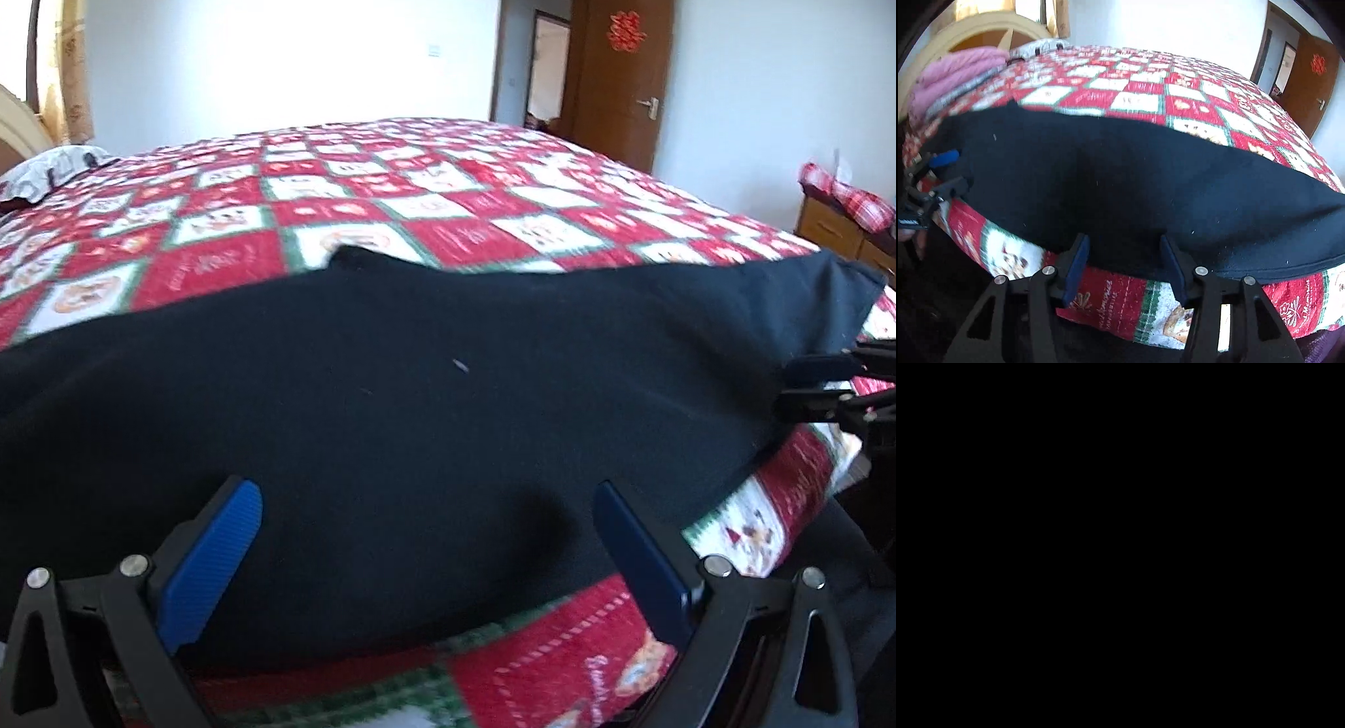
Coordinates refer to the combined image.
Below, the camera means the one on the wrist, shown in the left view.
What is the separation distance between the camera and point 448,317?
0.17 m

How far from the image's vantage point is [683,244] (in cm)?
33.4

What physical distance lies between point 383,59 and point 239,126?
91.5 cm

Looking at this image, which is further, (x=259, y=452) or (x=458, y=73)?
(x=458, y=73)

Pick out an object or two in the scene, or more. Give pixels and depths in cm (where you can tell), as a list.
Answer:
- brown door [627, 70]: 198.9 cm
- black pants [384, 391]: 14.0 cm
- red paper ornament [624, 32]
- patterned pillow [54, 168]
- bed [437, 194]: 41.2 cm

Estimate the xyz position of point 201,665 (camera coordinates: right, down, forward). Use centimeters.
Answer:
(-6.6, 8.4, 7.1)

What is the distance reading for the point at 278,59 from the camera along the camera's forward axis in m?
1.56

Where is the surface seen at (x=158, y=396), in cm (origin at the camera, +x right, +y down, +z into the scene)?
(-9.8, 1.1, 11.0)

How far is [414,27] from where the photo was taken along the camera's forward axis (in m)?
1.75

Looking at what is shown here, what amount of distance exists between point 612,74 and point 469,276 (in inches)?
118.06

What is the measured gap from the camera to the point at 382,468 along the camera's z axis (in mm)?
119

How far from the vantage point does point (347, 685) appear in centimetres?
8.4

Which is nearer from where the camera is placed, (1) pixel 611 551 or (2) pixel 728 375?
(1) pixel 611 551

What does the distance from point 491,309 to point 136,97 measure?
94.59 inches

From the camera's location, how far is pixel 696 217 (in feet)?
1.55

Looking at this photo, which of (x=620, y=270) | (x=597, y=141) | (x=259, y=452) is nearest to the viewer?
(x=259, y=452)

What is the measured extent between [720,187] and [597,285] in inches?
96.40

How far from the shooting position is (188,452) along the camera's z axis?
10.5cm
